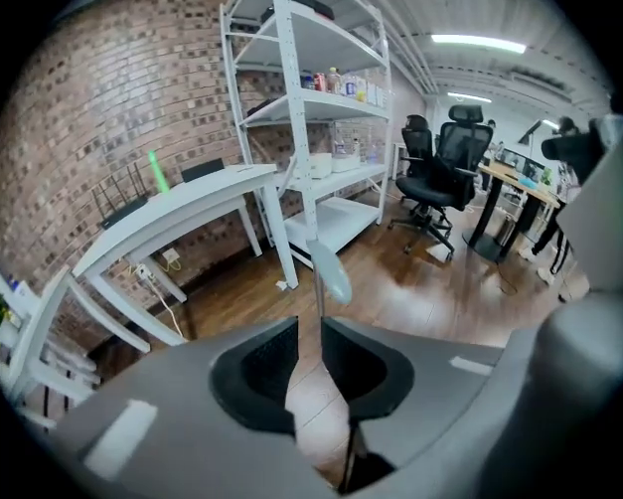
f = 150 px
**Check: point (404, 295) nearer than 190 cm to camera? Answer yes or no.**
yes

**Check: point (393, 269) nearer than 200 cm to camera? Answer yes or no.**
yes

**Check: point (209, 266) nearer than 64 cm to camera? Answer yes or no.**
no

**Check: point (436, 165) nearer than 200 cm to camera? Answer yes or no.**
yes

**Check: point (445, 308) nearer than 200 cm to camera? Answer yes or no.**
yes

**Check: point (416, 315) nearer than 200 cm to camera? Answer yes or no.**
yes

